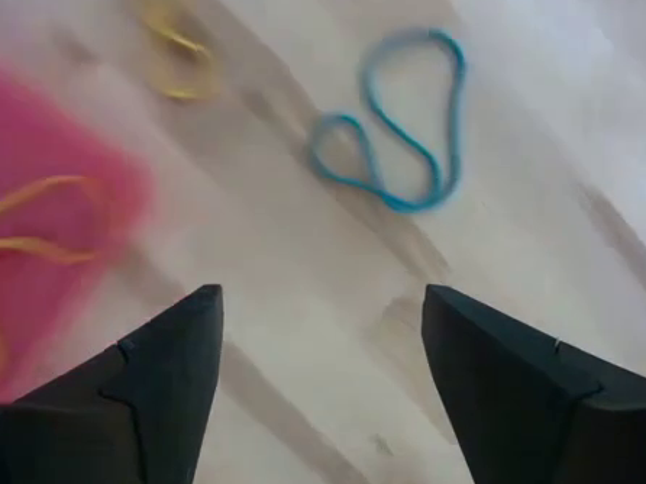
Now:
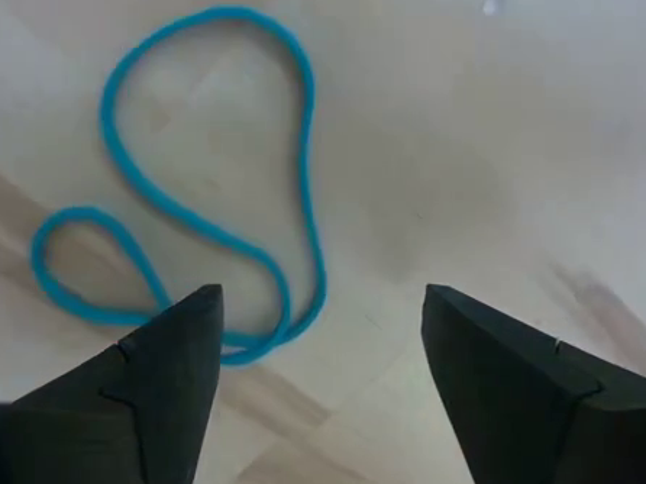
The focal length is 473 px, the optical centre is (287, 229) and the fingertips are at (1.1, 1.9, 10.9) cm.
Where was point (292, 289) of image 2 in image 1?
[440, 173]
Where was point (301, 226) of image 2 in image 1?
[449, 138]
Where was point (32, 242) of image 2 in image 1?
[311, 133]
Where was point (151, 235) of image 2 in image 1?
[373, 135]
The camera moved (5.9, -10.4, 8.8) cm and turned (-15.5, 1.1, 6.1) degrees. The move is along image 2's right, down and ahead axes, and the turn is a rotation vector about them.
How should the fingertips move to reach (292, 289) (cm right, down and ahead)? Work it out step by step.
Same point in image 1: (440, 173)
Lens distortion: small
Without the rotation = (440, 173) rotated by (15.5, -1.1, -6.1) degrees = (427, 19)
Disparity in y = 19 - 289 = -270 px
Pixels from centre = 19 - 229 = -210 px
Depth = (focal length × move down - pixels from centre × move ahead) / disparity = (473 × (-10.4) - (-210) × 8.8) / (-270) = (-4919.2 - (-1848)) / (-270) = -3071.2 / (-270) = 11.4 cm
Right of the camera = (x - centre x) × depth / focal length = (292 - 287) × 11.4 / 473 = 0.1 cm
Down from the camera = (y - centre y) × depth / focal length = (289 - 229) × 11.4 / 473 = 1.4 cm
Offset = (right, down, depth) - fingertips = (0.1, 1.4, 11.4) - (1.1, 1.9, 10.9) = (-1.0, -0.5, 0.5) cm
Between the fingers? maybe
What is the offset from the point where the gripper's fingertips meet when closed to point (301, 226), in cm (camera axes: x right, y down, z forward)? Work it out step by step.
Same point in image 1: (449, 138)
Lens distortion: small
Without the rotation = (449, 138) rotated by (15.5, -1.1, -6.1) degrees = (436, -23)
Disparity in y = -23 - 226 = -249 px
Pixels from centre = -23 - 229 = -252 px
Depth = (focal length × move down - pixels from centre × move ahead) / disparity = (473 × (-10.4) - (-252) × 8.8) / (-249) = (-4919.2 - (-2217.6)) / (-249) = -2701.6 / (-249) = 10.8 cm
Right of the camera = (x - centre x) × depth / focal length = (301 - 287) × 10.8 / 473 = 0.3 cm
Down from the camera = (y - centre y) × depth / focal length = (226 - 229) × 10.8 / 473 = -0.1 cm
Offset = (right, down, depth) - fingertips = (0.3, -0.1, 10.8) - (1.1, 1.9, 10.9) = (-0.8, -2.0, -0.1) cm
Between the fingers? no
